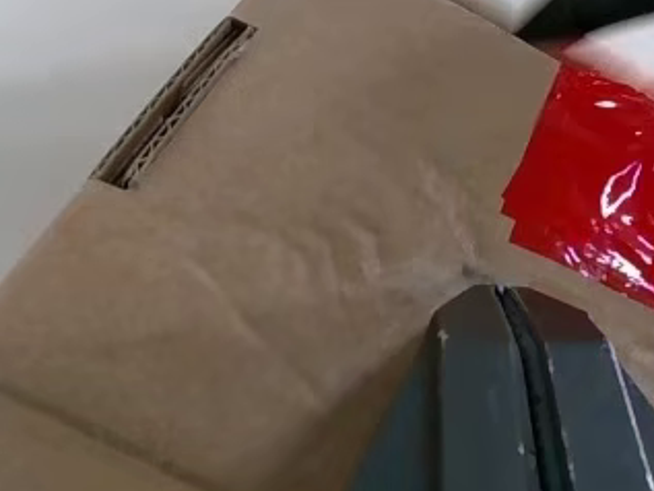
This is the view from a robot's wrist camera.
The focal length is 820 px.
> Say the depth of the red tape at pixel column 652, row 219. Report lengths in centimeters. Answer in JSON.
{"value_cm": 12}
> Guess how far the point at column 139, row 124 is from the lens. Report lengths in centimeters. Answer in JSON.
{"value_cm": 11}
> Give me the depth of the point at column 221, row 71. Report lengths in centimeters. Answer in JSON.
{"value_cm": 12}
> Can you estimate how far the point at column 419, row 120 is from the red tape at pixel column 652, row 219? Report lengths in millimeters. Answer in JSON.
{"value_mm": 39}
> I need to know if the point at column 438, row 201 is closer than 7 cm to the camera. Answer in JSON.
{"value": false}
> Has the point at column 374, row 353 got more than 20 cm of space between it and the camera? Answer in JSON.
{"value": false}
